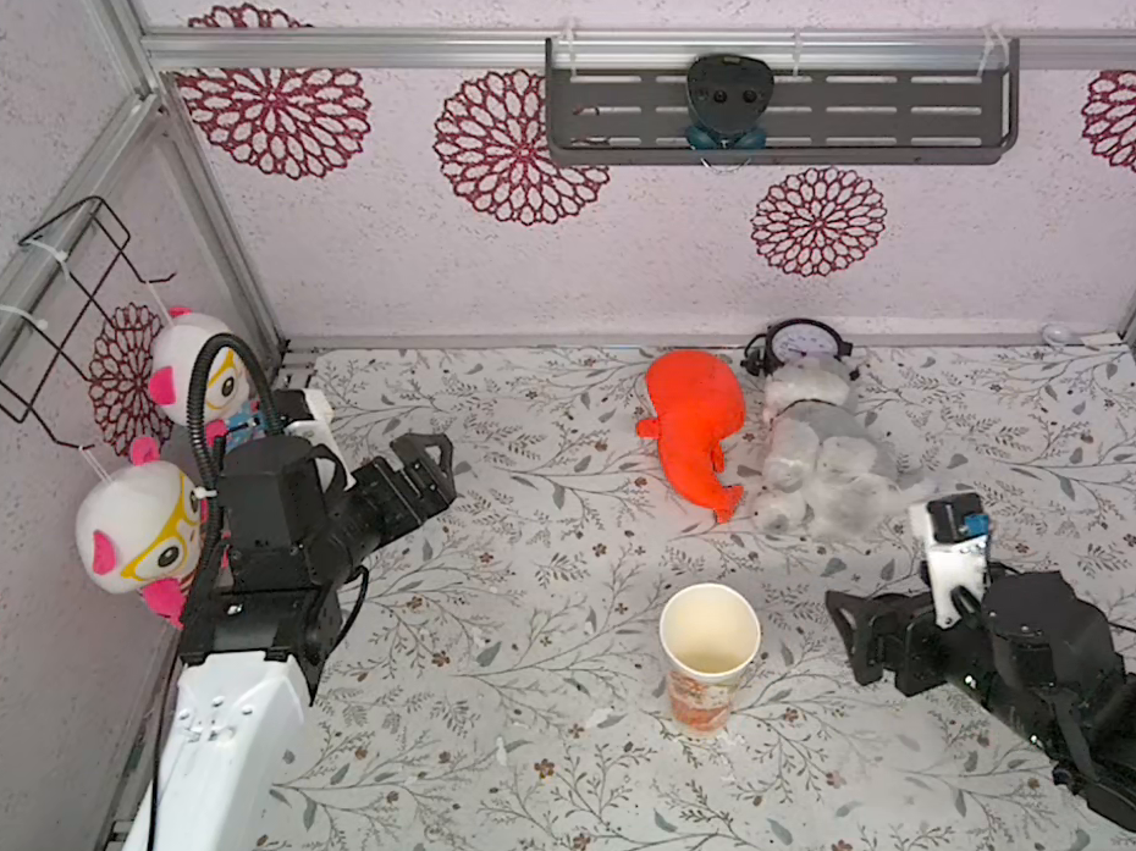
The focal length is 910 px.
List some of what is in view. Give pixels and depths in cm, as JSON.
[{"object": "black wire basket", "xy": [40, 344], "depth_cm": 76.9}, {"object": "white grey plush rabbit", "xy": [823, 473], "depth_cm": 96.6}, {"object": "small alarm clock", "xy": [786, 340], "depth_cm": 121.6}]
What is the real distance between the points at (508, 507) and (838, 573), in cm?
38.9
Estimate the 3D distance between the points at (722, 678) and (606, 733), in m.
0.193
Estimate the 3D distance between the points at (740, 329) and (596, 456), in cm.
29.6
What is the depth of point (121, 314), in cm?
94.8
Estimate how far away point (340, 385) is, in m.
1.193
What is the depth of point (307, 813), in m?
0.847
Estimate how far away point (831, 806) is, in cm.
85.5
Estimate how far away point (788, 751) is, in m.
0.886
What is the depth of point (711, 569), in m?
1.020
